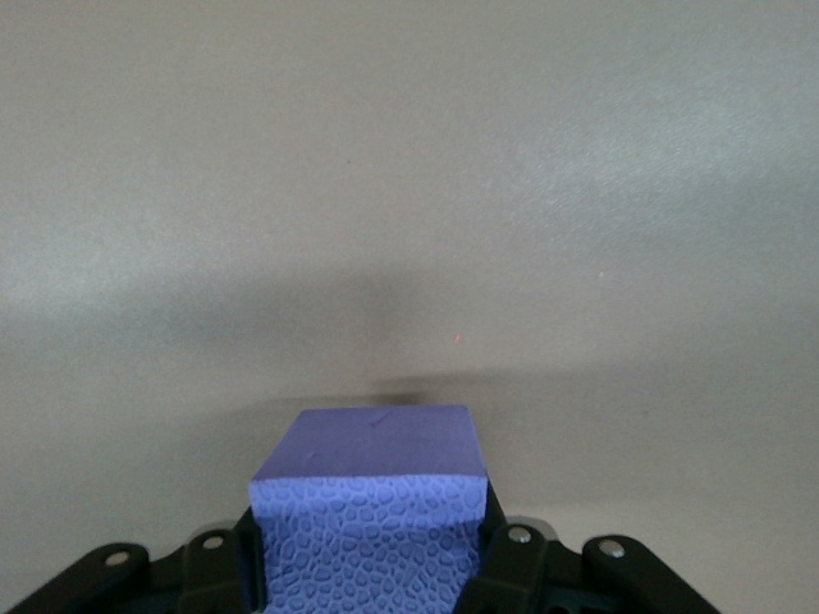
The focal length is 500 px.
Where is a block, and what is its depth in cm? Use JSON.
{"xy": [367, 495], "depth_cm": 11.9}
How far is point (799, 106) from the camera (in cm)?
18.9
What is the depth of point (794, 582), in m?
0.215
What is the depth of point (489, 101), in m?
0.193
